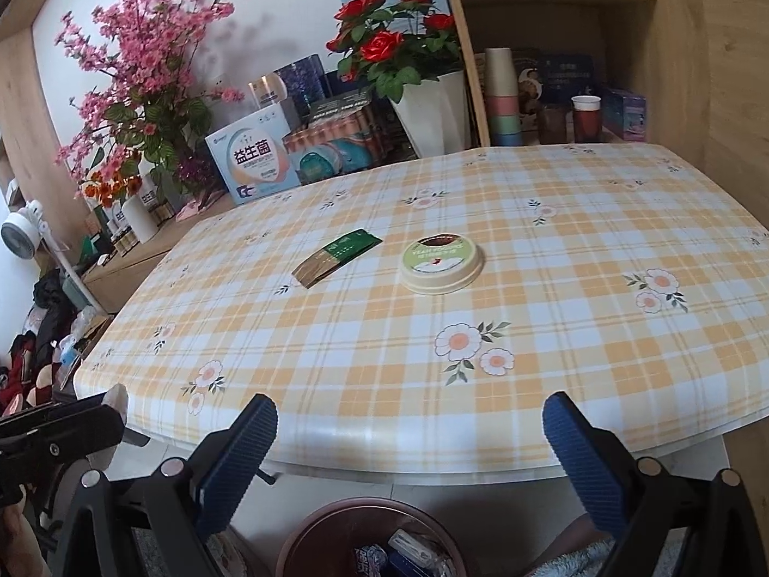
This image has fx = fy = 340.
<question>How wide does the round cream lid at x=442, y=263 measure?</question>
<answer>8.4 centimeters</answer>
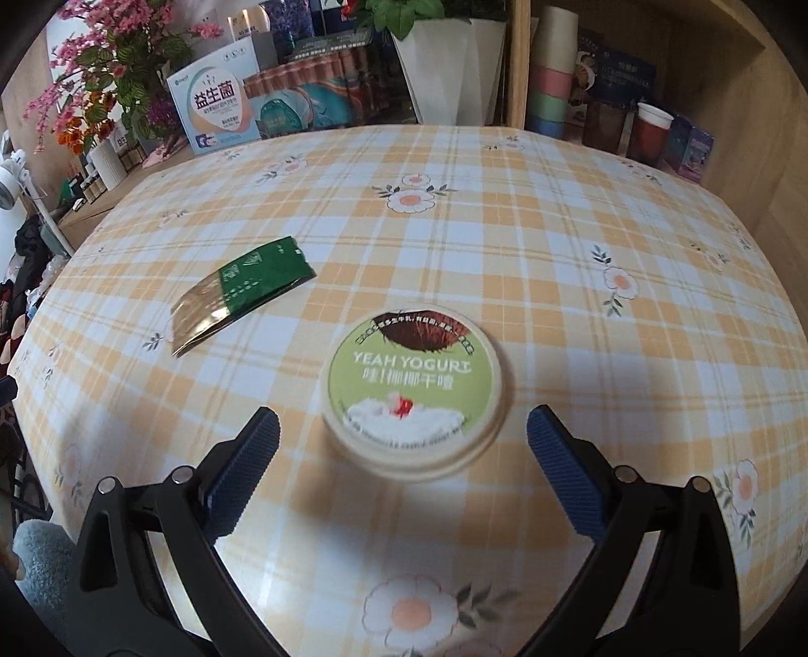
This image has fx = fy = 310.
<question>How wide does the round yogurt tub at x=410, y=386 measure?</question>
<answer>7.7 centimeters</answer>
